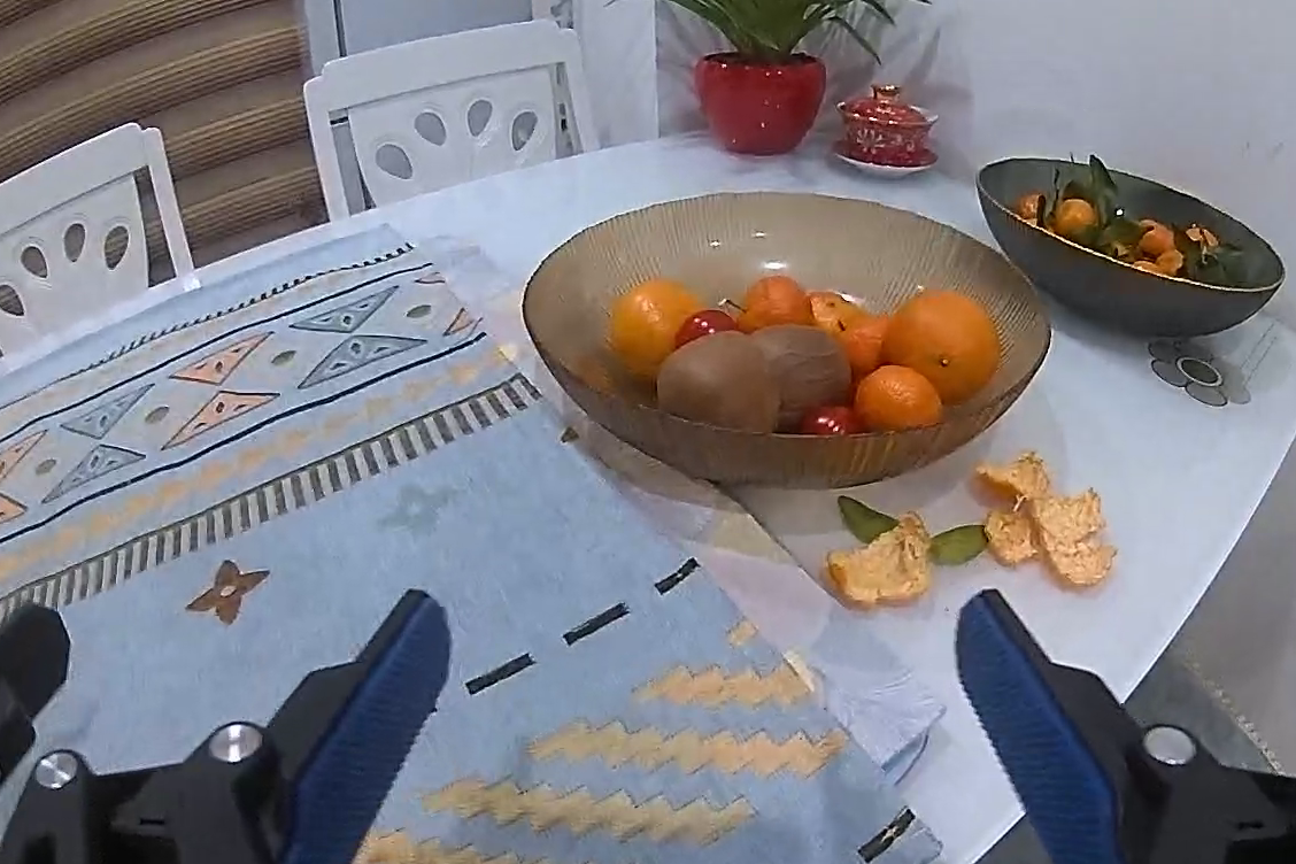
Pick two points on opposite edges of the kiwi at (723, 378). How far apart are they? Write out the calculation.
Real size ≈ 5.2 cm
Edge pixels: (659, 369), (777, 386)
Size in pixels = √((777 − 659)² + (386 − 369)²) = 119 px
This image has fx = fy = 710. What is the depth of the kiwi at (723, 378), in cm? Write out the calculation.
Depth = focal length × real size / size in pixels = 710 × 5.2 / 119 = 31.0 cm
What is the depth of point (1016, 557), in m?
0.291
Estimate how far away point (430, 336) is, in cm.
43.3
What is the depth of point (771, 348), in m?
0.347
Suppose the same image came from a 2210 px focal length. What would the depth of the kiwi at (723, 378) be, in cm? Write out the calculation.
Depth = focal length × real size / size in pixels = 2210 × 5.2 / 119 = 96.6 cm
